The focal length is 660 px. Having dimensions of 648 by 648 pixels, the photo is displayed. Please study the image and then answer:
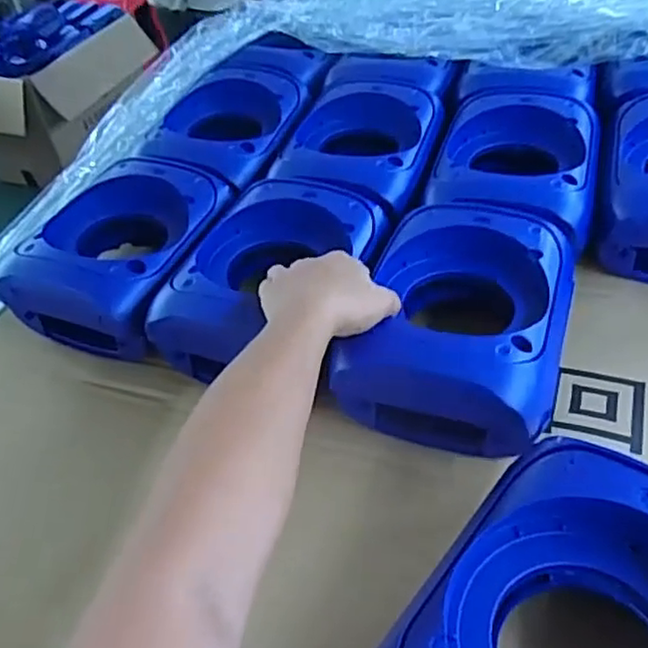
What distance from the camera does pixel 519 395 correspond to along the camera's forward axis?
482mm

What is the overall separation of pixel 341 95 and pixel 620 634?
0.61 meters

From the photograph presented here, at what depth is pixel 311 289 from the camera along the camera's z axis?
18.19 inches

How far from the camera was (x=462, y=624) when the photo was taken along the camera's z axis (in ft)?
1.17

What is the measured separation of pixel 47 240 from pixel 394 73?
45.0 cm

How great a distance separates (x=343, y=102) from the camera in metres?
0.77

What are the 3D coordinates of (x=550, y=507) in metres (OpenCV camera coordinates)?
(0.138, 0.112, 0.400)

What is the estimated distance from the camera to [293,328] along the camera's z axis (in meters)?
0.42

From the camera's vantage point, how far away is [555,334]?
52.5 centimetres

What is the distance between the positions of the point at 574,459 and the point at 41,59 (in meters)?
2.28

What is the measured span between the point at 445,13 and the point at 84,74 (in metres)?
1.83

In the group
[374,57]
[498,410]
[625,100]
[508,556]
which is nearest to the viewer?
[508,556]

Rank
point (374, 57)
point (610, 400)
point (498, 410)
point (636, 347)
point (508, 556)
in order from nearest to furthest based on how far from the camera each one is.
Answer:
1. point (508, 556)
2. point (498, 410)
3. point (610, 400)
4. point (636, 347)
5. point (374, 57)

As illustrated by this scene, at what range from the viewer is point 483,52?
32.11 inches

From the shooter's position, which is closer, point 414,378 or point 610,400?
point 414,378

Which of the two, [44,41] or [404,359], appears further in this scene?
[44,41]

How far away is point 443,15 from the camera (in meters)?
0.83

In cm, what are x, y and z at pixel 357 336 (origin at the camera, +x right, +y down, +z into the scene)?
(2.6, 1.0, 50.7)

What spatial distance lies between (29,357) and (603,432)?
0.53m

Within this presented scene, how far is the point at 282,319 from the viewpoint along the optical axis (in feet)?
1.41

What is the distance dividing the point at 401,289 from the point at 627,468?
0.25 m

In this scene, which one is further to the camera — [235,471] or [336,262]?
[336,262]

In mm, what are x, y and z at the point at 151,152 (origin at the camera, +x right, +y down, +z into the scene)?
(-198, -197, 752)
